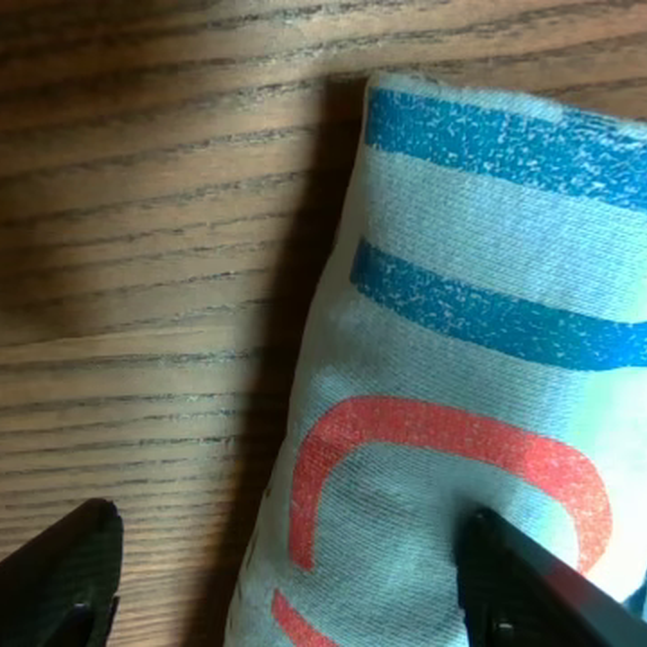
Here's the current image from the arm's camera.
As viewed from the wrist camera, by how much is the cloth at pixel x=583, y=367 above or below the gripper's line? You need 3.3 cm up.
I need to line up with the cloth. How far sideways? About 4.0 cm to the right, I think.
depth of the cloth It's roughly 7.8 cm from the lens.
